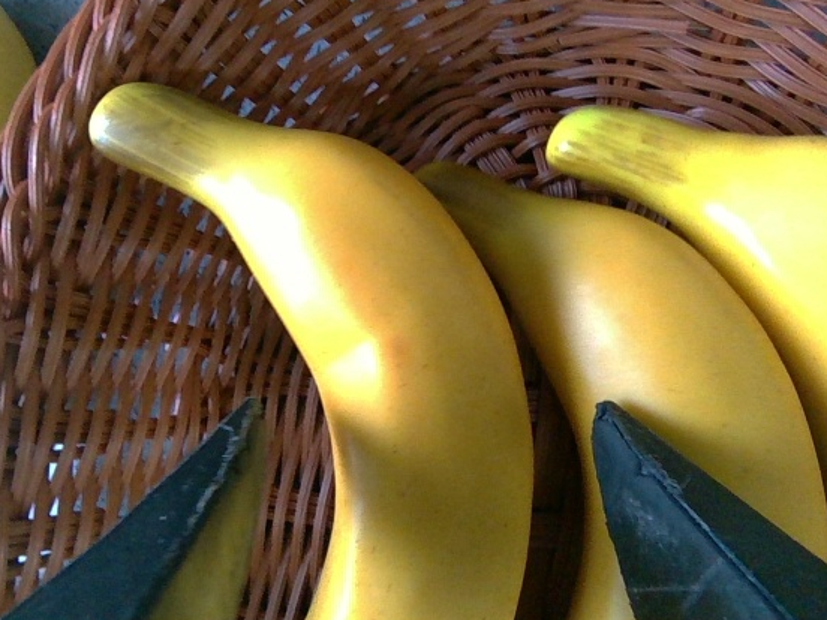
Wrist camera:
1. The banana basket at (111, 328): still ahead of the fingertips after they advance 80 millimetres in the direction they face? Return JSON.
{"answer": false}
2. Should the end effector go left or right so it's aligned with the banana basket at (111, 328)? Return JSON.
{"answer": "left"}
